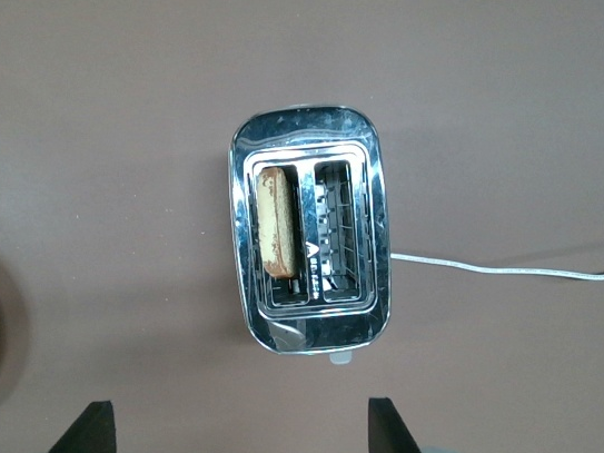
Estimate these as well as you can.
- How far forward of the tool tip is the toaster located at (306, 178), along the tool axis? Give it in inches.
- About 10.9 inches.
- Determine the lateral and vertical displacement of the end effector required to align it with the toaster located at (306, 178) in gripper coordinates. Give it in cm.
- 4.9 centimeters right, 9.9 centimeters up.
